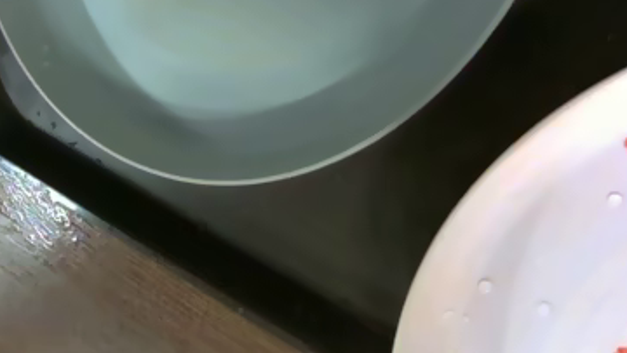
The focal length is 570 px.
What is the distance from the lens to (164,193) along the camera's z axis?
0.693 ft

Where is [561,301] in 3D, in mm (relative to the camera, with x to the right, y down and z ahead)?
(63, 33, 156)

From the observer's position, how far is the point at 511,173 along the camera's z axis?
0.137 meters

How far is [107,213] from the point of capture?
214 mm

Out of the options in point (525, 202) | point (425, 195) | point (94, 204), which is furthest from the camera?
point (94, 204)

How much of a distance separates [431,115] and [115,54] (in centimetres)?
11.6

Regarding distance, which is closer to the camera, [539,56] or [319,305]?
[539,56]

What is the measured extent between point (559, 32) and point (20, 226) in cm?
22.4

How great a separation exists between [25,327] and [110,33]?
149 millimetres

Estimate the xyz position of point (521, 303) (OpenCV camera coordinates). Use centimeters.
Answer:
(5.4, 3.3, 15.6)

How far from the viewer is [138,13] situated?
0.653ft

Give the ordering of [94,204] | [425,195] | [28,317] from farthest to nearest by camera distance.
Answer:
[28,317] → [94,204] → [425,195]

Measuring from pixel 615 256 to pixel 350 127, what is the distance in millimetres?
74

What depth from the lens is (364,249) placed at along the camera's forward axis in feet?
0.614

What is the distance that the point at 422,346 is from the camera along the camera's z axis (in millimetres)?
147

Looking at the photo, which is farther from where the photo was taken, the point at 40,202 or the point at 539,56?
the point at 40,202

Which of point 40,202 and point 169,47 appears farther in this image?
point 40,202

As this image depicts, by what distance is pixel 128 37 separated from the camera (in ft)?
0.663

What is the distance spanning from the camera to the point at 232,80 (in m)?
0.191

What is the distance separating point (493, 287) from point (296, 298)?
2.81 inches

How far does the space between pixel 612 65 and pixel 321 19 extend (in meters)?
0.079

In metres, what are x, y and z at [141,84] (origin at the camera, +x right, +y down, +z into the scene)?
(-0.064, -0.034, 0.203)

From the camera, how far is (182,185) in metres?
0.208
